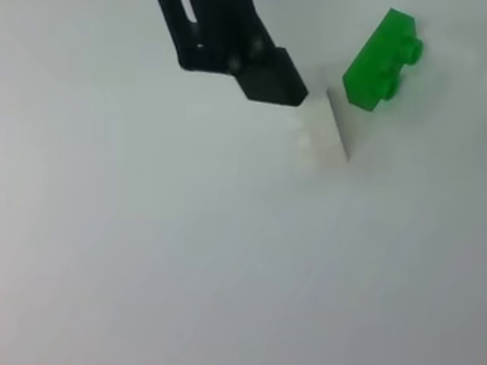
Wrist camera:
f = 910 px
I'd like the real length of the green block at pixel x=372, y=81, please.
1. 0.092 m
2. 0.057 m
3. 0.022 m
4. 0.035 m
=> 4. 0.035 m
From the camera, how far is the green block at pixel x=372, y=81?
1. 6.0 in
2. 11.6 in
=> 2. 11.6 in
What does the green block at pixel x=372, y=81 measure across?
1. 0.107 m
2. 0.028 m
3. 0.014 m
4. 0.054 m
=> 3. 0.014 m
